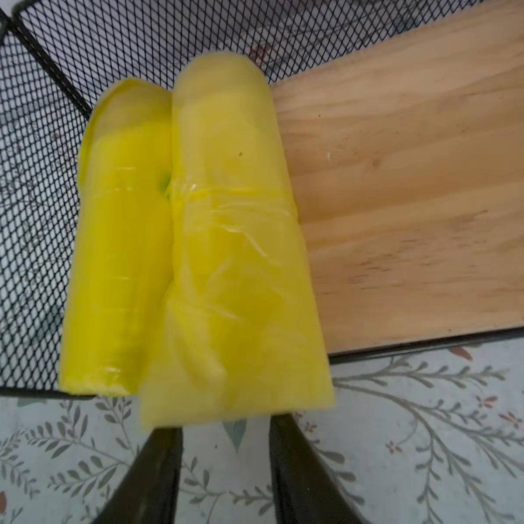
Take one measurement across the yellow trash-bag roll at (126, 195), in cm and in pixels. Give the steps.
Actual size ≈ 13.5 cm
Edges: (108, 395), (137, 79)
Size in pixels = √((137 - 108)² + (395 - 79)²) = 317 px
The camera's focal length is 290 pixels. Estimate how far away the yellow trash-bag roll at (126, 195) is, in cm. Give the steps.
Depth = focal length · actual size / size in pixels = 290 · 13.5 / 317 = 12.4 cm
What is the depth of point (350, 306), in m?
0.12
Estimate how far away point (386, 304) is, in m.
0.11
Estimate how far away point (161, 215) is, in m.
0.12
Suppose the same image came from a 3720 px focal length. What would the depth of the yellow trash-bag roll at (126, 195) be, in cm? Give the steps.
Depth = focal length · actual size / size in pixels = 3720 · 13.5 / 317 = 158.4 cm
